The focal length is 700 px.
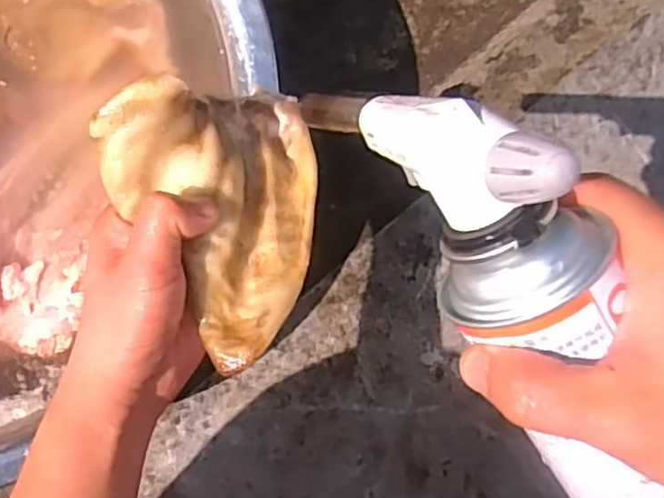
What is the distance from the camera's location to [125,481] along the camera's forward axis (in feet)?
1.059

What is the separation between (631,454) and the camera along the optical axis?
9.40 inches

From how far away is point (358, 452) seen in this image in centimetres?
61.6

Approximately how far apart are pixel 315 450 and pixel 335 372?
0.227 ft

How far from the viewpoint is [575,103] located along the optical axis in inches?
26.59

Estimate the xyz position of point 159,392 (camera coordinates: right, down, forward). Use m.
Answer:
(-0.087, 0.072, 0.338)

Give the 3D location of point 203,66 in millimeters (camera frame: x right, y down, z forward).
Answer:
(-102, -142, 530)

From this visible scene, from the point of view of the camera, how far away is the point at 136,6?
0.503 meters

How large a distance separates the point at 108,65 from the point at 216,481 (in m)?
0.348

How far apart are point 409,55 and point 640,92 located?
8.69 inches

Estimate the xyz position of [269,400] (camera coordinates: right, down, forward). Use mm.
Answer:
(-56, 129, 591)

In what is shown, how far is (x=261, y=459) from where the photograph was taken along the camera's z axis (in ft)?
1.937

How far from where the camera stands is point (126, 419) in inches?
12.62

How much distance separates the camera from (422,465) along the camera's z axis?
0.634 m

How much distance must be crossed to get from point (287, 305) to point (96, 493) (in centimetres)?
12.5

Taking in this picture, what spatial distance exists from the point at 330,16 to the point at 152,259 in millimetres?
430

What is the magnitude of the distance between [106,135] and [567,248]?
206mm

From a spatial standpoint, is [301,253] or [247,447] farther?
[247,447]

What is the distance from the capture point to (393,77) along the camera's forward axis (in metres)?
0.680
